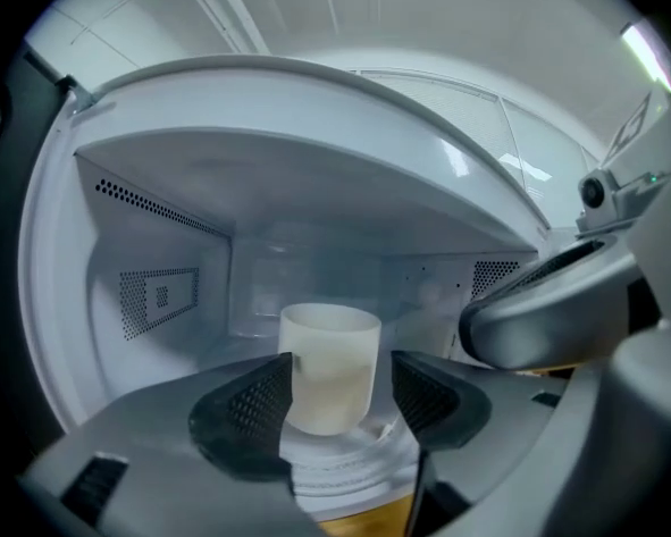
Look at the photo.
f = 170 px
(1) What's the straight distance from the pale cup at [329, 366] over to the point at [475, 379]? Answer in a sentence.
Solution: Going straight from the pale cup at [329, 366] to the point at [475, 379] covers 7.7 centimeters.
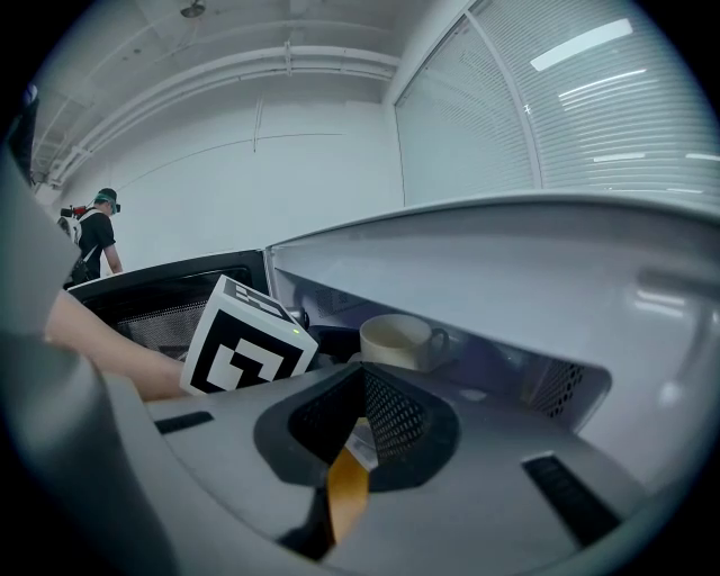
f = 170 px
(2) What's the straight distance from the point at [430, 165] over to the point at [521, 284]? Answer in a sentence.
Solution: Going straight from the point at [430, 165] to the point at [521, 284] covers 141.5 centimeters.
